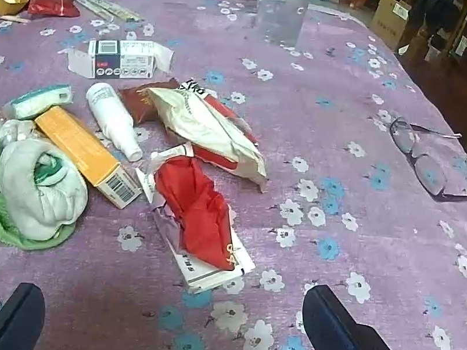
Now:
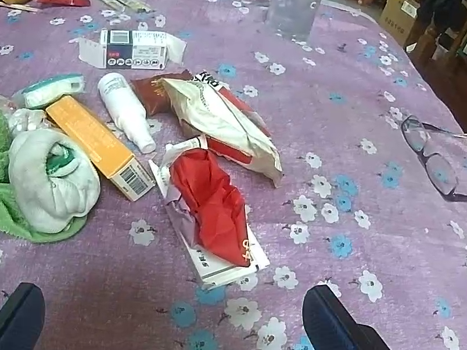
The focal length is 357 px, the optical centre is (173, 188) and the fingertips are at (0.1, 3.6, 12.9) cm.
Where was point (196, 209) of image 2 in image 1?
[181, 214]
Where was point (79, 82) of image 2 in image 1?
[67, 92]
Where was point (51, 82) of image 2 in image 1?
[40, 93]
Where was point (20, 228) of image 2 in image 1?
[11, 236]
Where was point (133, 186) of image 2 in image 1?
[120, 194]
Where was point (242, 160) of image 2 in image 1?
[227, 166]
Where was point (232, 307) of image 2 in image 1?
[218, 310]
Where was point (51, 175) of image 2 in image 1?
[39, 184]
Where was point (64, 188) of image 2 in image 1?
[52, 196]
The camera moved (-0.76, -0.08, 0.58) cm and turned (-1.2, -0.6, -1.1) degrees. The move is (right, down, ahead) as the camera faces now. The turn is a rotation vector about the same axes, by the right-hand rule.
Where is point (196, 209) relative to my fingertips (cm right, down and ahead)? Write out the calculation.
In image 1: (181, 214)
Lens distortion: small
With the camera's turn undone = (181, 214) rotated by (1.2, 0.6, 1.1) degrees = (184, 207)
Disparity in x = 184 - 196 = -12 px
Pixels from centre = 184 - 173 = 11 px
Depth = (focal length × move right - pixels from centre × move ahead) / disparity = (357 × (-0.76) - 11 × 0.58) / (-12) = (-271.32 - 6.38) / (-12) = -277.7 / (-12) = 23.1 cm
Right of the camera = (x - centre x) × depth / focal length = (196 - 173) × 23.1 / 357 = 1.5 cm
Down from the camera = (y - centre y) × depth / focal length = (209 - 188) × 23.1 / 357 = 1.4 cm
Offset = (right, down, depth) - fingertips = (1.5, 1.4, 23.1) - (0.1, 3.6, 12.9) = (1.4, -2.2, 10.2) cm
If I closed now, would that point be between the fingertips? no
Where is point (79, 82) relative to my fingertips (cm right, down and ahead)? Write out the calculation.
In image 1: (67, 92)
Lens distortion: small
With the camera's turn undone = (67, 92) rotated by (1.2, 0.6, 1.1) degrees = (72, 82)
Disparity in x = 72 - 79 = -7 px, too small to triangulate
Estimated depth ≈ 28.6 cm
Right of the camera ≈ -8.0 cm
Down from the camera ≈ -9.0 cm
Offset = (right, down, depth) - fingertips = (-8.0, -9.0, 28.6) - (0.1, 3.6, 12.9) = (-8.1, -12.6, 15.7) cm
If I closed now, would that point be between the fingertips? no
